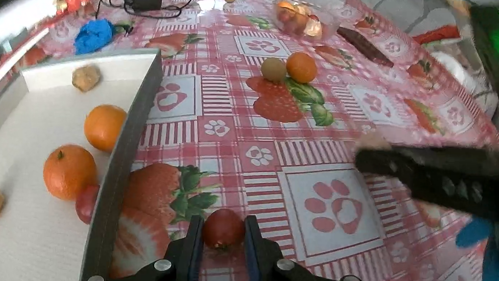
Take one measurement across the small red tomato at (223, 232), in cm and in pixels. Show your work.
True size ≈ 2.2 cm
Edge pixels: (223, 208), (223, 249)
Size in the image = 249 − 208 = 41 px
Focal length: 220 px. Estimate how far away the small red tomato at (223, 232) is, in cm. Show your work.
Depth = focal length × true size / size in the image = 220 × 2.2 / 41 = 11.8 cm
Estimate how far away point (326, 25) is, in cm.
28.2
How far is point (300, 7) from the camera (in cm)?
31.0
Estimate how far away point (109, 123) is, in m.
0.134
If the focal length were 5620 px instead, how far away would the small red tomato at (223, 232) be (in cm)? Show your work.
Depth = focal length × true size / size in the image = 5620 × 2.2 / 41 = 301.6 cm
